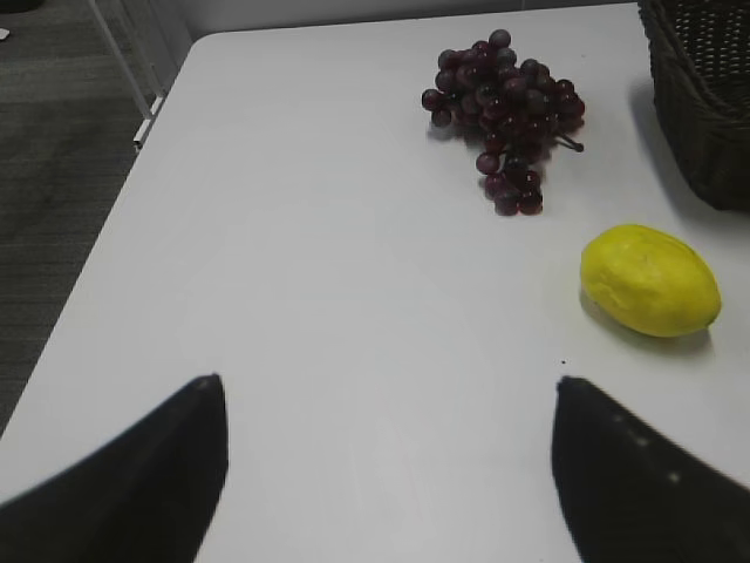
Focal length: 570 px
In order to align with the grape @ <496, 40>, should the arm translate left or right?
right
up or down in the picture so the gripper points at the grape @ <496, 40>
up
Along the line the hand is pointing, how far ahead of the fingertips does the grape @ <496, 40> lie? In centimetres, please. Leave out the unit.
42.6
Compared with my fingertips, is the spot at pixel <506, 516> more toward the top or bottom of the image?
bottom
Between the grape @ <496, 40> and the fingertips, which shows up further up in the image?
the grape @ <496, 40>
